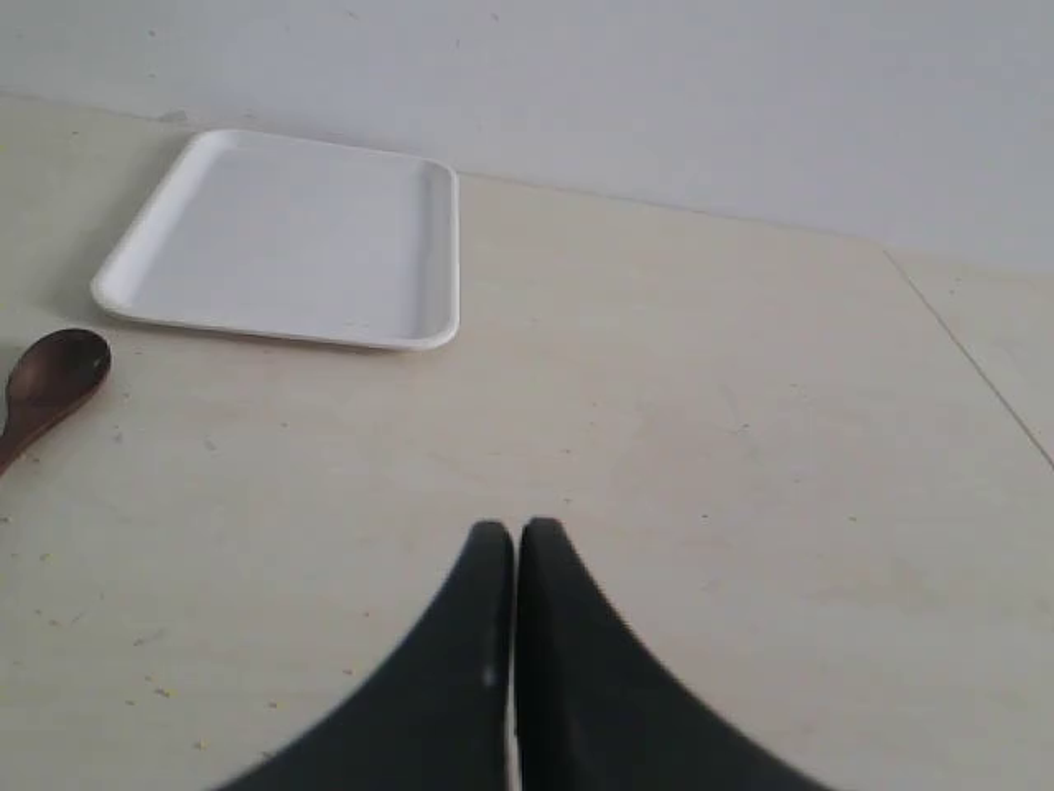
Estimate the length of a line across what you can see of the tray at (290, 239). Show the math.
True size ≈ 19.8 cm
Opposite edges: (133, 219), (459, 257)
Apparent size = √((459 - 133)² + (257 - 219)²) = 328 px
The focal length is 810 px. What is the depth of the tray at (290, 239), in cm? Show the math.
Depth = focal length × true size / apparent size = 810 × 19.8 / 328 = 48.9 cm
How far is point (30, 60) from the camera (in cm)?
61.6
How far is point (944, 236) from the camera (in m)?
0.70
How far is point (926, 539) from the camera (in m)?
0.41
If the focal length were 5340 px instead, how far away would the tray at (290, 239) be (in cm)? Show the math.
Depth = focal length × true size / apparent size = 5340 × 19.8 / 328 = 322.4 cm
